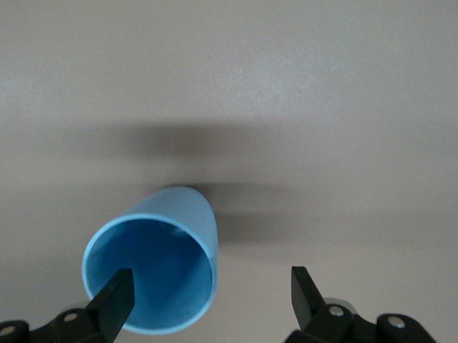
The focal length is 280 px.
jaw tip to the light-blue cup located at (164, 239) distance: 11.2 centimeters
